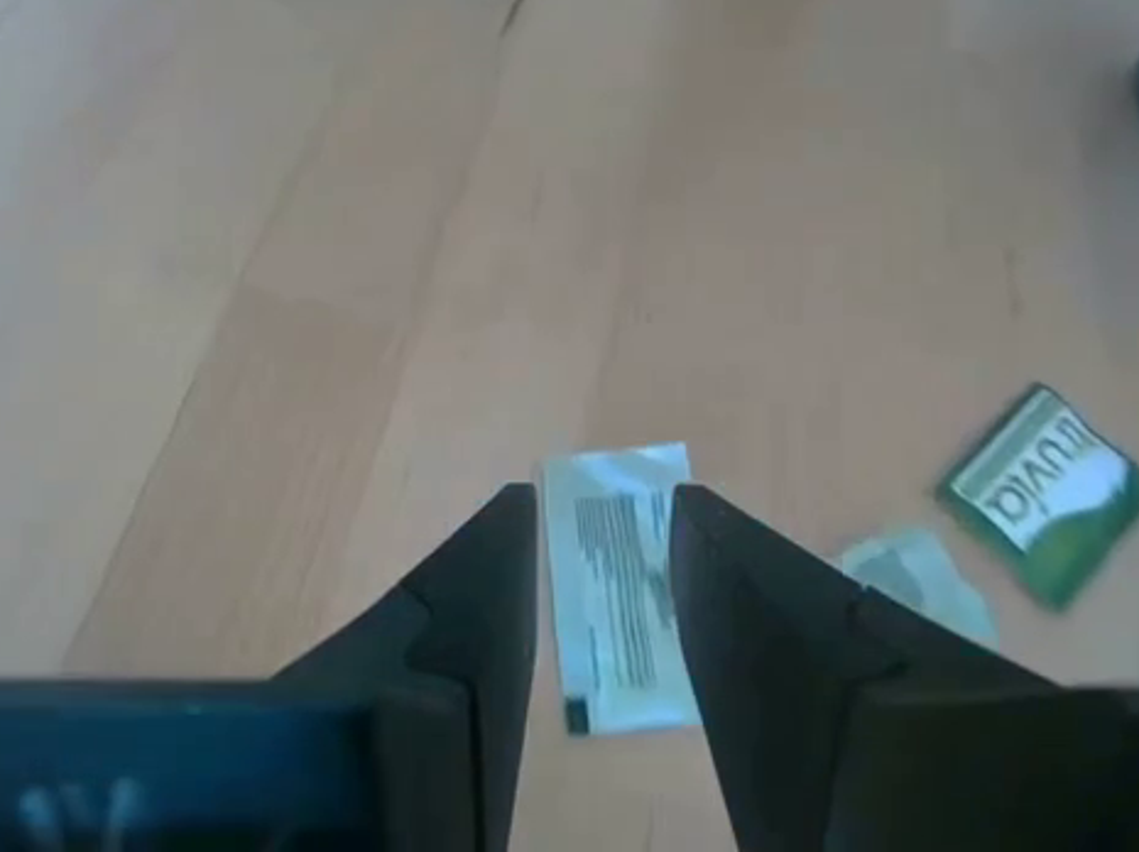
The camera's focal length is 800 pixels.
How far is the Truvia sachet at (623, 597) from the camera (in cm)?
17.9
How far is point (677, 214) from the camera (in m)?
0.226
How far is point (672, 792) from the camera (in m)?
0.162
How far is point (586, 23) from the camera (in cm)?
25.5
